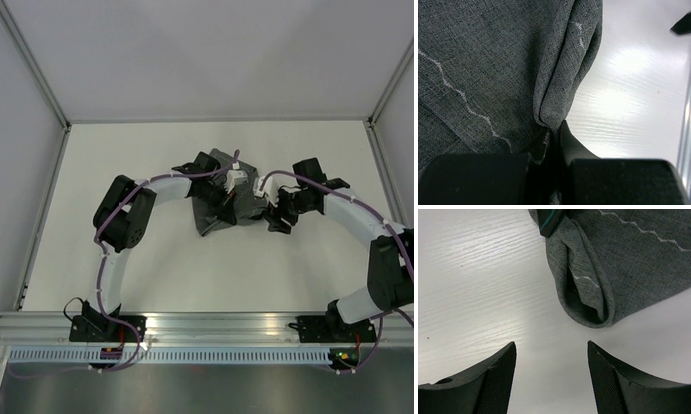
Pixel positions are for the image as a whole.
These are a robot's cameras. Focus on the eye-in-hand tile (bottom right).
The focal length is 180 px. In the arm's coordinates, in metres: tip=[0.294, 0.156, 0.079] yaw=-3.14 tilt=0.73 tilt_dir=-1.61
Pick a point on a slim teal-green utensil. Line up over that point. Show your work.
Slim teal-green utensil: pixel (548, 221)
Where the gripper would land: (549, 332)
Gap right in the image: about -0.001 m
Gap up in the image: about 0.111 m
Image right, in the arm's axes = (cos(yaw), sin(yaw)) = (cos(-3.14), sin(-3.14)) = (-1.000, -0.002)
Image up, in the arm's axes = (-sin(yaw), cos(yaw)) = (0.002, -1.000)
Move = gap right * image right + gap up * image up = -0.001 * (-1.000, -0.002) + 0.111 * (0.002, -1.000) = (0.001, -0.111) m
New position = tip + move = (0.294, 0.156) + (0.001, -0.111) = (0.295, 0.045) m
Distance to move = sqrt(0.001^2 + (-0.111)^2) = 0.111 m
Lined up to begin with (within 0.02 m)? 0.111 >= 0.02, so no
